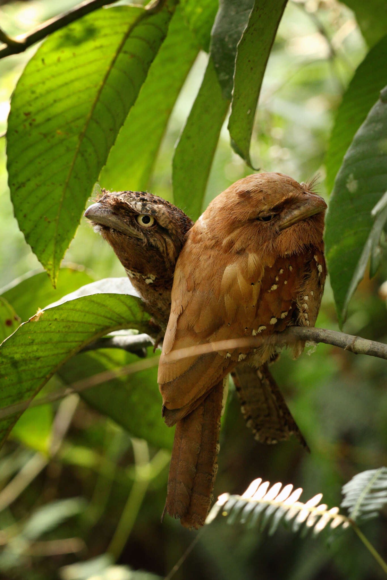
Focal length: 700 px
Can you estimate how wide the sunlit fern leaflet at (277,509) actually is, in centimeters?
Answer: about 3.0 cm
